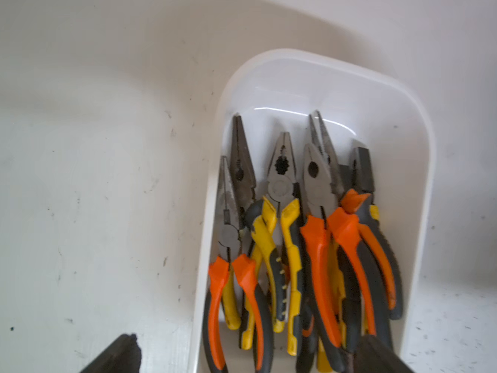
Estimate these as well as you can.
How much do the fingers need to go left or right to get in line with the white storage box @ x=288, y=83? 0.031 meters right.
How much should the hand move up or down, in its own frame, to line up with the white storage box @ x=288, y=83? 0.079 meters up.
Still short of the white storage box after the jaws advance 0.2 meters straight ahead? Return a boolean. False
